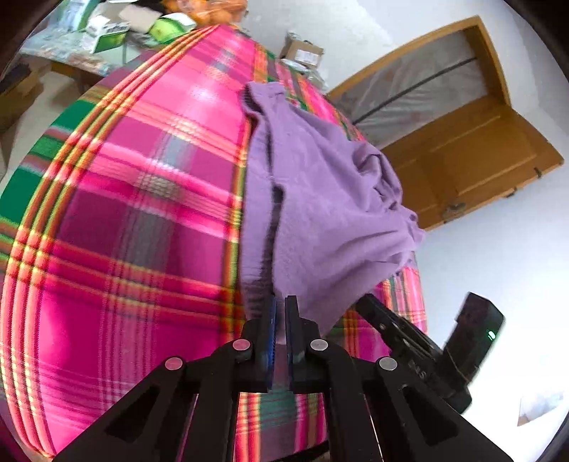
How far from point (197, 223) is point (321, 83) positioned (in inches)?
51.17

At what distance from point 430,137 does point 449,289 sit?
1.241 m

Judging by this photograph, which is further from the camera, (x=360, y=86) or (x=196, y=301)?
(x=360, y=86)

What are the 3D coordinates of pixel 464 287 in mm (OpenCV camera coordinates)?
(1145, 274, 1014)

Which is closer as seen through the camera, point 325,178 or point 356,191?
point 325,178

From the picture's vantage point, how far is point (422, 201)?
49.10 inches

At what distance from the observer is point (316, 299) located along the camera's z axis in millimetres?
179

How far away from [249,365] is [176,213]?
0.109 metres

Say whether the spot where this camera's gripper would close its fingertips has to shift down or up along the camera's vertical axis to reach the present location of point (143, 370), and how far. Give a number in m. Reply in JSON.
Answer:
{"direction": "down", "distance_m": 0.035}

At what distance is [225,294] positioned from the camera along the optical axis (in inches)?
5.60

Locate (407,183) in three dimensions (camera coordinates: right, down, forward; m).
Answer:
(0.929, -0.454, 1.419)

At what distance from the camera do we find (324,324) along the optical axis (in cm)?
17.3

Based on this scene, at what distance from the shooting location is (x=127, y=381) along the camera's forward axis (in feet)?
0.256

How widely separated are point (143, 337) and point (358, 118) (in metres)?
2.035

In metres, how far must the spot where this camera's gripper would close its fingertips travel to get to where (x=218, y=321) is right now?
0.044

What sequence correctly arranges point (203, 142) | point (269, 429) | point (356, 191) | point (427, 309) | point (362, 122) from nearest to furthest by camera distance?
point (269, 429), point (203, 142), point (356, 191), point (427, 309), point (362, 122)

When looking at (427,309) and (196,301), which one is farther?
(427,309)

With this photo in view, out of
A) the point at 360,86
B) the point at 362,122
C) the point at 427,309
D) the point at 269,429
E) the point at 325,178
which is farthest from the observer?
the point at 362,122

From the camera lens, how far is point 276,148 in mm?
210

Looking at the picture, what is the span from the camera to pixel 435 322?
42.70 inches

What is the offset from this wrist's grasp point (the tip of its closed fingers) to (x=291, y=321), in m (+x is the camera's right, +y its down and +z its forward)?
(0.004, 0.001, -0.033)

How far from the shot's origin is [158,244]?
0.394ft

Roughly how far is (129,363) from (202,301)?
0.062m

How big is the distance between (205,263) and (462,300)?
1.489m

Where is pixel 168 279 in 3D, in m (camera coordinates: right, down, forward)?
(-0.069, 0.021, 0.118)

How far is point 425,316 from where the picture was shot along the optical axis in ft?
1.626

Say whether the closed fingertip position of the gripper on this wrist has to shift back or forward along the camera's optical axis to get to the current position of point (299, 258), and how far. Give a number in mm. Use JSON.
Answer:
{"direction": "forward", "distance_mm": 49}
